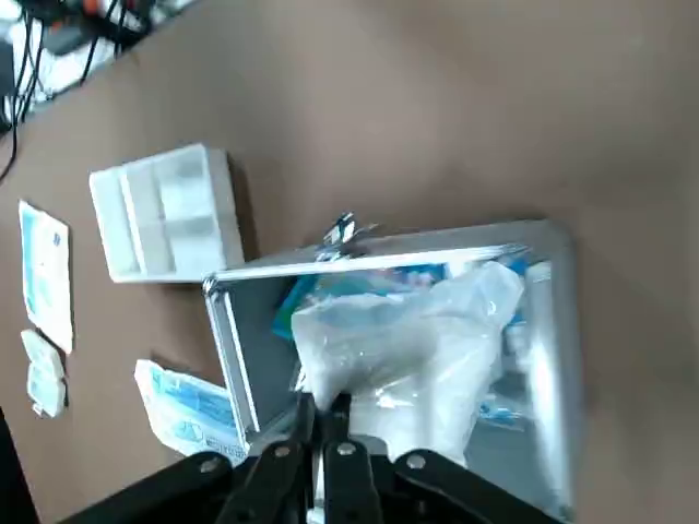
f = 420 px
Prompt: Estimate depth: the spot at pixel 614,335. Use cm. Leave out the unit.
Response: 29.9

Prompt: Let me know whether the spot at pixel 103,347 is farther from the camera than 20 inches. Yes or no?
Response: Yes

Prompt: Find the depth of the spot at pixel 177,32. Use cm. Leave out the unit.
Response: 45.9

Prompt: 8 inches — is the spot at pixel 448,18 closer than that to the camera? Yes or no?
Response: No

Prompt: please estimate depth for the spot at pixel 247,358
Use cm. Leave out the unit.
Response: 35.5

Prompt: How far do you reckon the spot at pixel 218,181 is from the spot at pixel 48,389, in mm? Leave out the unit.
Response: 671

